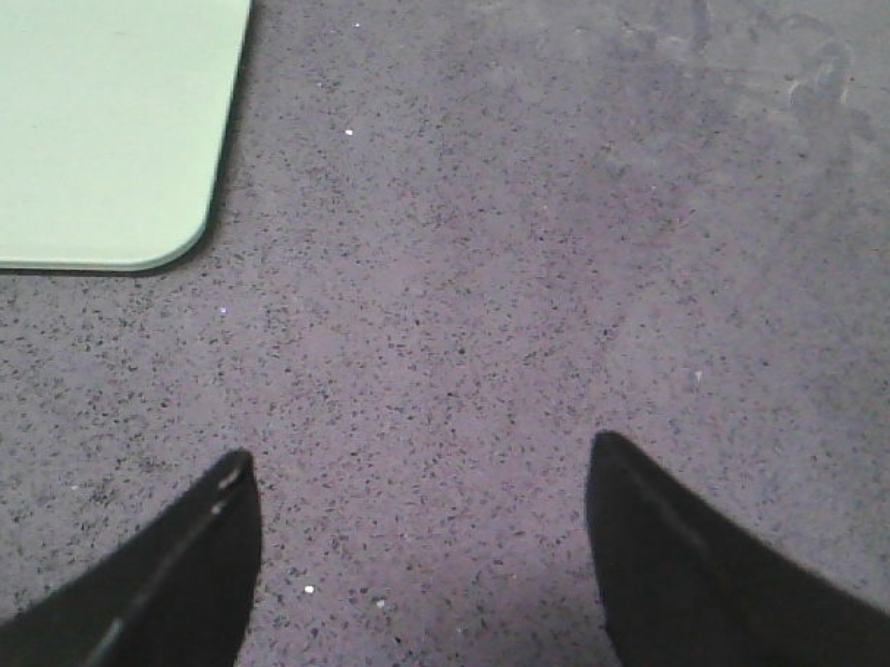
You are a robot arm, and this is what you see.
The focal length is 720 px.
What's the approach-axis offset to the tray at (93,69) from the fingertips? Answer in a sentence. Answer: The forward offset of the tray at (93,69) from the gripper's fingertips along the gripper's axis is 37.3 centimetres.
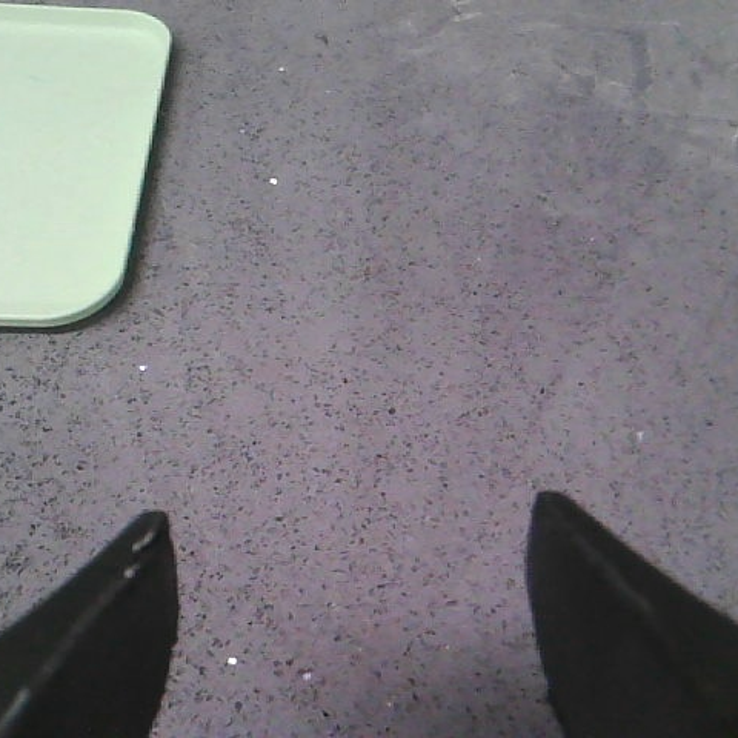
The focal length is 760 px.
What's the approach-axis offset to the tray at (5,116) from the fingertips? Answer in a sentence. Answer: The forward offset of the tray at (5,116) from the gripper's fingertips along the gripper's axis is 37.4 centimetres.
